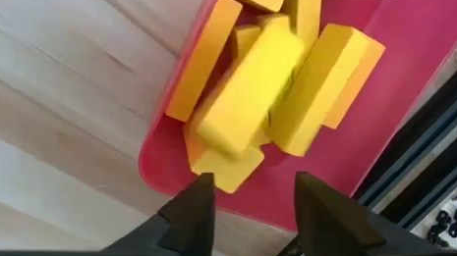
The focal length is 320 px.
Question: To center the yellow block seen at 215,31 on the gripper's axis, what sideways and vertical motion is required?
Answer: 1.4 cm to the left, 4.6 cm up

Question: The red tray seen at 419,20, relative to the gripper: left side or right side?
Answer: right

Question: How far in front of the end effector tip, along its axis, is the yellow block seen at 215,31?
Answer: 9.1 cm

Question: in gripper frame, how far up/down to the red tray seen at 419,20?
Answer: 5.2 cm up

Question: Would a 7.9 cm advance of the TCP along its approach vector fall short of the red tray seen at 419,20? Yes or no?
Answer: yes

